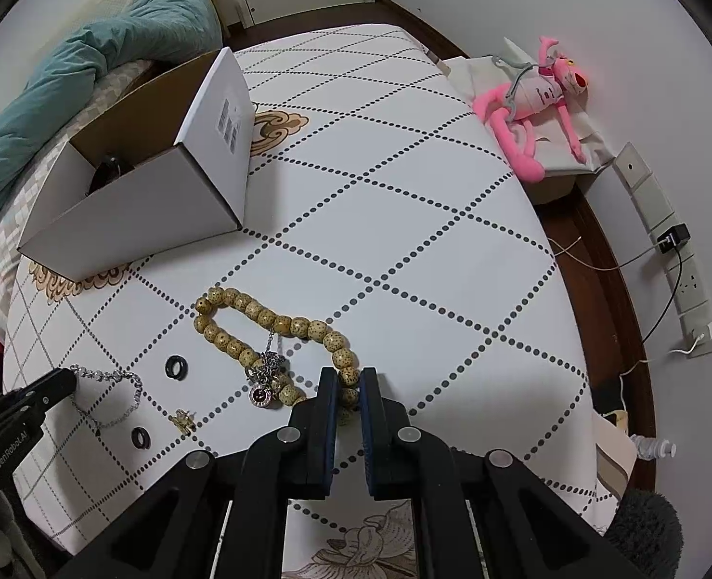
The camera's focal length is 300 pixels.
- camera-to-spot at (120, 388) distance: 13 cm
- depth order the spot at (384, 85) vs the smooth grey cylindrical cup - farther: not in this picture
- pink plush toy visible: 1
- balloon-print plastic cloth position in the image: balloon-print plastic cloth not found
